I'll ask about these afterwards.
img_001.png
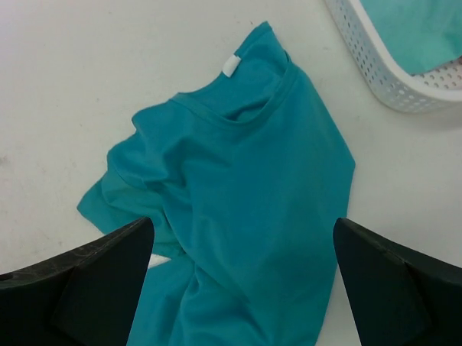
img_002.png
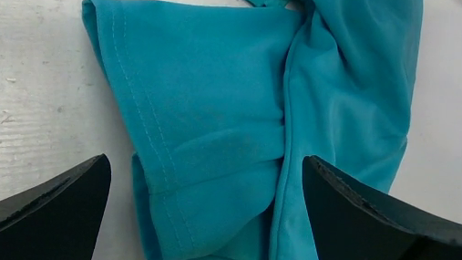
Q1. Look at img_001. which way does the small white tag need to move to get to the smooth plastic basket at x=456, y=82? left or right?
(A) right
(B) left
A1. A

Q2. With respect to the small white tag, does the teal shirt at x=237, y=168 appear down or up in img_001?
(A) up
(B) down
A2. B

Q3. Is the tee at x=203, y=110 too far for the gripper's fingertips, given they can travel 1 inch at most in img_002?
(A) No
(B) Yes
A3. B

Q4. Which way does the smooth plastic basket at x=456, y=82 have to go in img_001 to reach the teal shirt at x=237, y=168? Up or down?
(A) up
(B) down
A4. B

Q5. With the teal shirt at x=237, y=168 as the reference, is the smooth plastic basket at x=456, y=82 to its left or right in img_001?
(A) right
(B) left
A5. A

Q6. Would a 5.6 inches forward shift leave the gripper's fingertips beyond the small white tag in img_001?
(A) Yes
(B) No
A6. B

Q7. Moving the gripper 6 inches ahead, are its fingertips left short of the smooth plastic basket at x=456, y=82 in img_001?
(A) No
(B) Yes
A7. B

